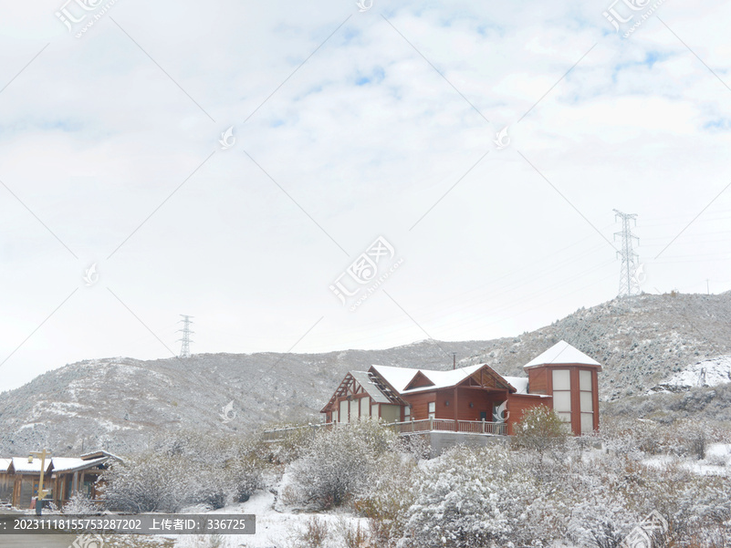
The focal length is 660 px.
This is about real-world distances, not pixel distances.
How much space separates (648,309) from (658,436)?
164 ft

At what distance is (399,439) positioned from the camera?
33.2 m

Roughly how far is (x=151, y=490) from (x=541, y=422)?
18353 millimetres

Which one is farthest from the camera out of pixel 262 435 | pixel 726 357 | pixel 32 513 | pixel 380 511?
pixel 726 357

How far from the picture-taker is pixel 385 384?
41091mm

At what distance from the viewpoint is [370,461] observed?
27.4 metres

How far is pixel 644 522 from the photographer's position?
54.7 feet

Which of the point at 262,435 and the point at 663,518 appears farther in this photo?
the point at 262,435

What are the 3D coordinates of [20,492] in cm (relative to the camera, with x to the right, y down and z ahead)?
(-1984, 1261, 3795)

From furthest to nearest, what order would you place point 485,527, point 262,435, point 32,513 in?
point 262,435 > point 32,513 > point 485,527

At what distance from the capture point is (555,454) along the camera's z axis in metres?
26.8

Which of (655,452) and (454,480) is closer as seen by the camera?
(454,480)

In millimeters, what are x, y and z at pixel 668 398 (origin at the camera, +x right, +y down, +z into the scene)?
(22728, 9323, 49450)

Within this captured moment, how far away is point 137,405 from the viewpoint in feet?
248

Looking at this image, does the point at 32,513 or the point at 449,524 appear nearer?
the point at 449,524

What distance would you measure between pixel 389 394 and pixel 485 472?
22379 millimetres

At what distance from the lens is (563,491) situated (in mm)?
20275

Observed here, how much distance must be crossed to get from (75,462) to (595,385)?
29733mm

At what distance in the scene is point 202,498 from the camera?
31909 mm

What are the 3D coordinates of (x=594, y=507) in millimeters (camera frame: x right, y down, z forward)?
(5949, 6071, 17119)

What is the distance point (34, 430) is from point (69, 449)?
7.73 metres

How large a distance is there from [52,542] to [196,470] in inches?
458

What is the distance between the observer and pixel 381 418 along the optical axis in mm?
35185
